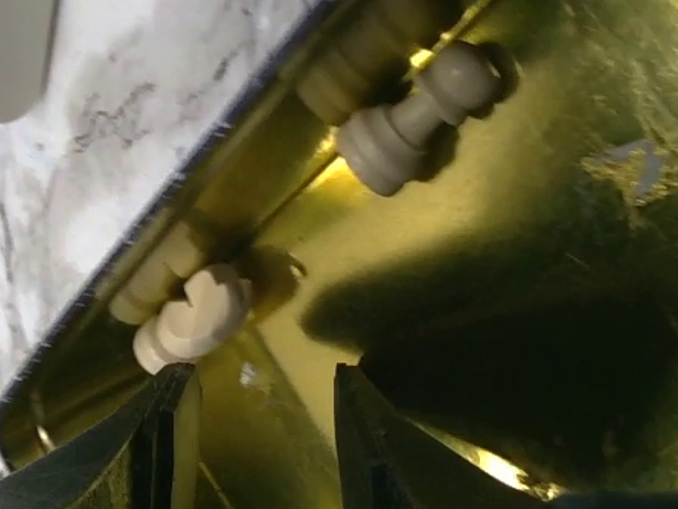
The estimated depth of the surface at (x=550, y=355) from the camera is 12.5 centimetres.
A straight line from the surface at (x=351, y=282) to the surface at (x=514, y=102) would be 5.2 centimetres long.
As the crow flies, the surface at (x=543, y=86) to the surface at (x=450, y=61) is 1.7 centimetres.
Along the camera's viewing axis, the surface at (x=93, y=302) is 12.6 centimetres out.
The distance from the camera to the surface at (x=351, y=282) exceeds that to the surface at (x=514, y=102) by 3.0 centimetres.
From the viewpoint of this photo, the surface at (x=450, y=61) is 11.0 centimetres away.
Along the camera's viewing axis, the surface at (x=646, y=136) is 10.7 centimetres out.
